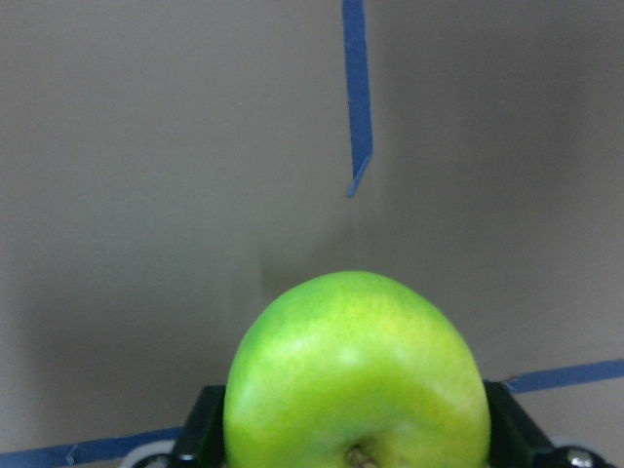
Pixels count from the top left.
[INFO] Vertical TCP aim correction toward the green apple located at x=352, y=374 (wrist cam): Up
